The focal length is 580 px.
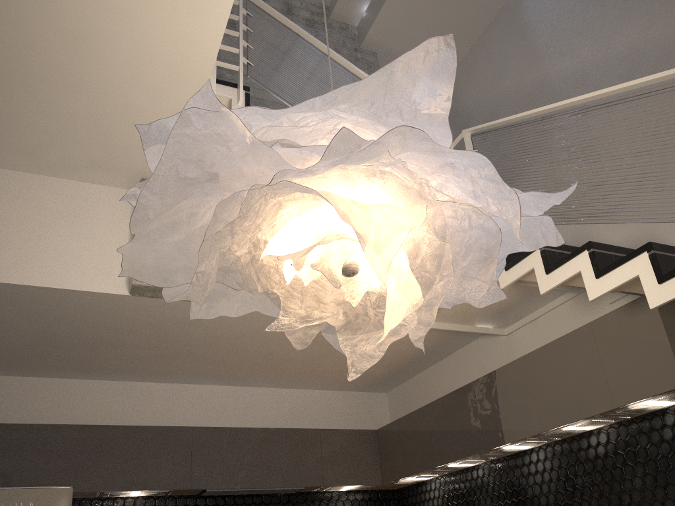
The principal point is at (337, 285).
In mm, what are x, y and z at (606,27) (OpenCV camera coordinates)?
(1899, -1823, 4127)

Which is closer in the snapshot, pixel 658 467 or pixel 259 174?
pixel 259 174

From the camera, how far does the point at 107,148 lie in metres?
3.73

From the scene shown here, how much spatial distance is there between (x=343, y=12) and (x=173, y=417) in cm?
414

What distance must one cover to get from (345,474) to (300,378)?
999 millimetres

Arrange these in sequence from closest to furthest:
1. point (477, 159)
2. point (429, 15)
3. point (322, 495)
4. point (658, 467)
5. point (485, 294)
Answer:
point (477, 159)
point (485, 294)
point (658, 467)
point (429, 15)
point (322, 495)

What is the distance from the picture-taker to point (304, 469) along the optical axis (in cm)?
534

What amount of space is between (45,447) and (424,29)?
4873mm

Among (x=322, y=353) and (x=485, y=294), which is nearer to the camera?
(x=485, y=294)

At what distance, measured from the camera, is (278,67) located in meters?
3.73

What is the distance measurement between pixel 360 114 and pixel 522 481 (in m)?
3.89

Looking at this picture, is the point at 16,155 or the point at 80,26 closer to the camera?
the point at 80,26

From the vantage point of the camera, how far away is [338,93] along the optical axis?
1.05m

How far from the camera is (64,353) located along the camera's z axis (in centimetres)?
465

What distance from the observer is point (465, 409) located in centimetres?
454

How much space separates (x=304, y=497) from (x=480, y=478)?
5.70 feet

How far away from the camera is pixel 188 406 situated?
5.52 metres

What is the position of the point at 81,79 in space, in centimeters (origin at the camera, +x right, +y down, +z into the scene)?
(-141, -113, 321)

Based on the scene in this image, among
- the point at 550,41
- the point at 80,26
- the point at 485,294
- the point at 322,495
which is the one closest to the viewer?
the point at 485,294

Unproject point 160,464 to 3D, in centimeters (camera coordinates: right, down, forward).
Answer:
(-148, 150, 487)

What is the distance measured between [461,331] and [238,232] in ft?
12.5

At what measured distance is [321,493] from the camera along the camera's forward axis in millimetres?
5661

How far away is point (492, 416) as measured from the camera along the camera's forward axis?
423 cm
